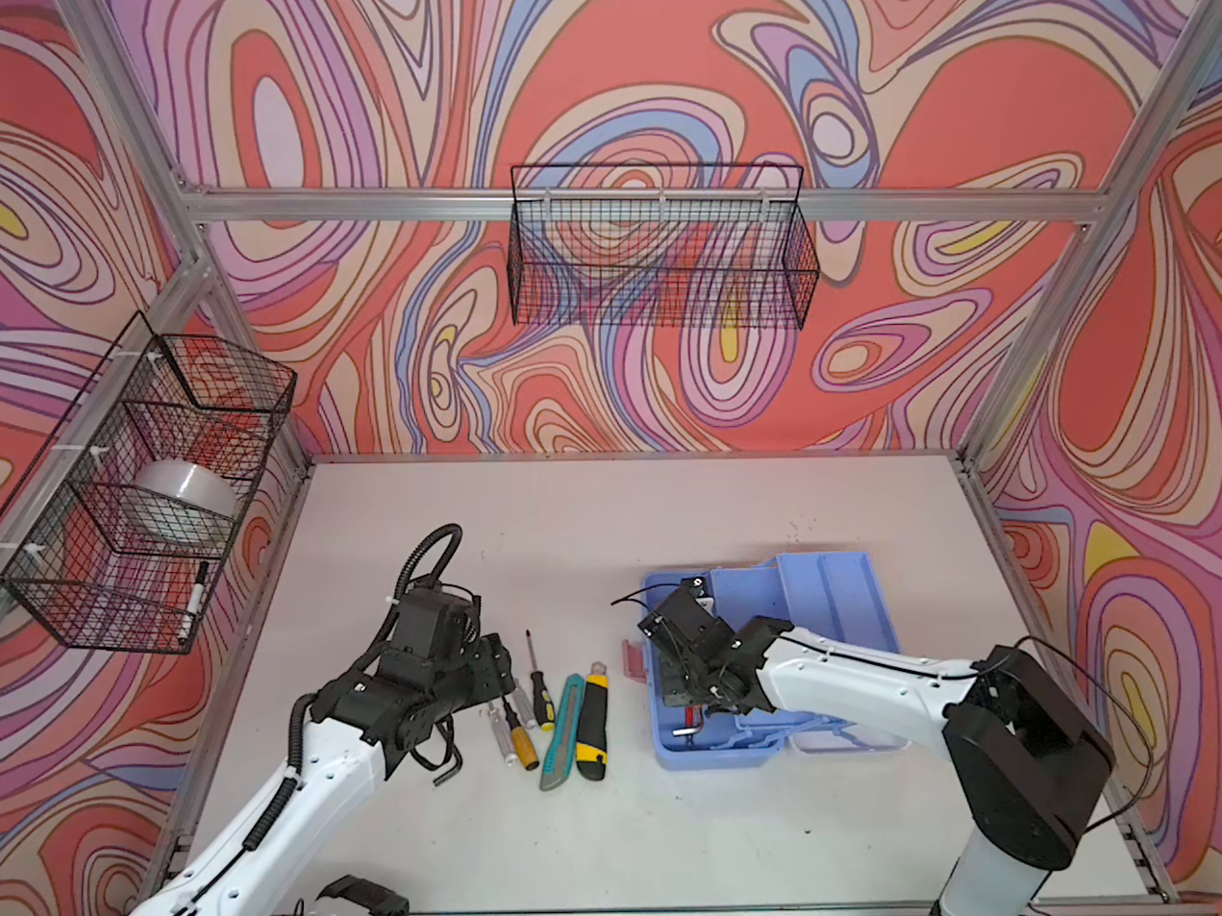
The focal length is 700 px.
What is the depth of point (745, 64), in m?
0.835
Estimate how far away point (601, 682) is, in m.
0.950
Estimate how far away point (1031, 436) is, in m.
1.126
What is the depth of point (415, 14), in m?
0.790
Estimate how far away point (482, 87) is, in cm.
84.9
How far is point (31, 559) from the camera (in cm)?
63.9
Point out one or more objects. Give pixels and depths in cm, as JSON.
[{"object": "yellow black utility knife", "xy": [593, 756], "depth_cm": 88.0}, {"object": "grey duct tape roll", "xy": [196, 483], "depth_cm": 75.1}]
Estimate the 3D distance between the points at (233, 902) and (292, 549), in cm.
76.4
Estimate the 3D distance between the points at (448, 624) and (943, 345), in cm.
92.3
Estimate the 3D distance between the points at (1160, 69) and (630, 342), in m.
0.718
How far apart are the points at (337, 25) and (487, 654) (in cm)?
72.2
